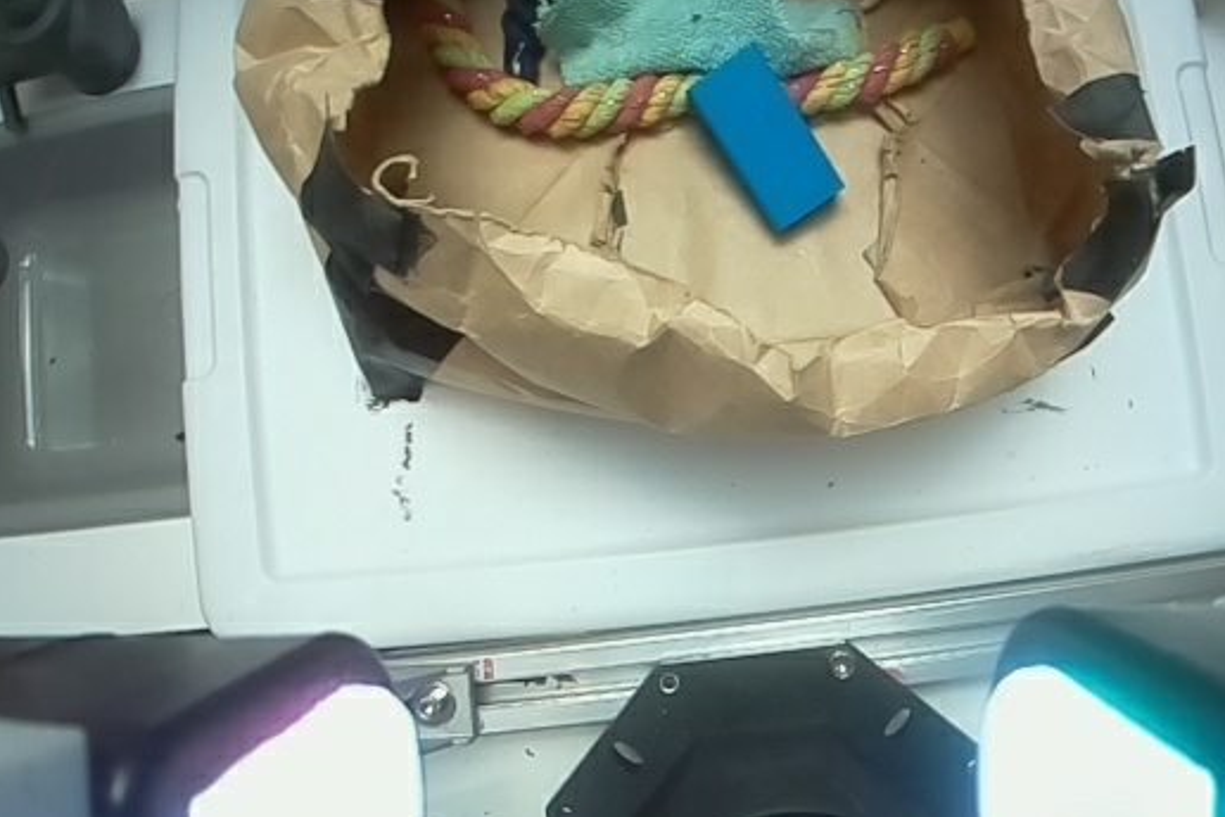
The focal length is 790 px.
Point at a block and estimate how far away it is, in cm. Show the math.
Location: (763, 138)
Endpoints: (719, 67), (814, 214)
Size in the image = √((814 - 719)² + (214 - 67)²) = 175 px
Actual size ≈ 6.4 cm
Depth = focal length × actual size / size in the image = 790 × 6.4 / 175 = 28.9 cm
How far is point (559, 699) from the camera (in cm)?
29.8
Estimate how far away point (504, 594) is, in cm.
29.7
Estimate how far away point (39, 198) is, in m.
0.37
